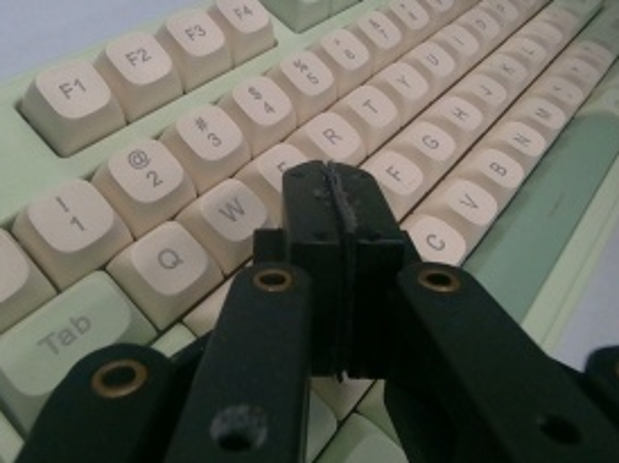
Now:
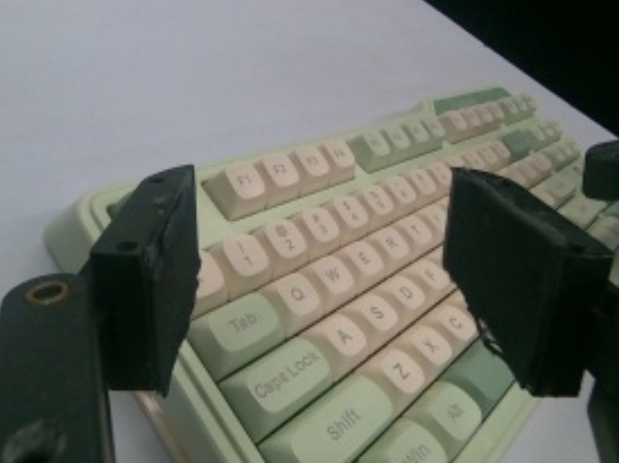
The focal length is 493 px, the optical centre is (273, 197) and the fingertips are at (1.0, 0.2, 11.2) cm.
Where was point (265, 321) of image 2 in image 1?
[107, 323]
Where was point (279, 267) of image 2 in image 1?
[138, 219]
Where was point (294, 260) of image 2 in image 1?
[166, 202]
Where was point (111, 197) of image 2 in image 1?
out of view
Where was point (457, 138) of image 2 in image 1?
out of view
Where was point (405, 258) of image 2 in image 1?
[355, 155]
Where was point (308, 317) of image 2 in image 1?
[191, 290]
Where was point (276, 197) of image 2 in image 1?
[141, 102]
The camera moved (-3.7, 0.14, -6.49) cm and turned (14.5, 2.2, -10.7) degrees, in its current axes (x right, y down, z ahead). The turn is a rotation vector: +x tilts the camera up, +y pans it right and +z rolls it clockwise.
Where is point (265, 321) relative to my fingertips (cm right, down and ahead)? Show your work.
Same point in image 1: (107, 323)
Lens distortion: small
Without the rotation = (107, 323) rotated by (-14.5, -2.2, 10.7) degrees = (33, 430)
Parallax in x = 33 - 265 = -232 px
Pixels from centre = 33 - 273 = -240 px
Depth = (focal length * move right - pixels from centre * move ahead) / parallax = (493 * (-3.7) - (-240) * (-6.49)) / (-232) = (-1824.1 - 1557.6) / (-232) = -3381.7 / (-232) = 14.6 cm
Right of the camera = (x - centre x) * depth / focal length = (265 - 273) * 14.6 / 493 = -0.2 cm
Down from the camera = (y - centre y) * depth / focal length = (321 - 197) * 14.6 / 493 = 3.7 cm
Offset = (right, down, depth) - fingertips = (-0.2, 3.7, 14.6) - (1.0, 0.2, 11.2) = (-1.2, 3.5, 3.4) cm
Is that point where the fingertips would close? no
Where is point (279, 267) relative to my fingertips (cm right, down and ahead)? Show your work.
Same point in image 1: (138, 219)
Lens distortion: small
Without the rotation = (138, 219) rotated by (-14.5, -2.2, 10.7) degrees = (98, 319)
Parallax in x = 98 - 279 = -181 px
Pixels from centre = 98 - 273 = -175 px
Depth = (focal length * move right - pixels from centre * move ahead) / parallax = (493 * (-3.7) - (-175) * (-6.49)) / (-181) = (-1824.1 - 1135.75) / (-181) = -2959.85 / (-181) = 16.4 cm
Right of the camera = (x - centre x) * depth / focal length = (279 - 273) * 16.4 / 493 = 0.2 cm
Down from the camera = (y - centre y) * depth / focal length = (267 - 197) * 16.4 / 493 = 2.3 cm
Offset = (right, down, depth) - fingertips = (0.2, 2.3, 16.4) - (1.0, 0.2, 11.2) = (-0.8, 2.1, 5.2) cm
Is that point where the fingertips would close? no
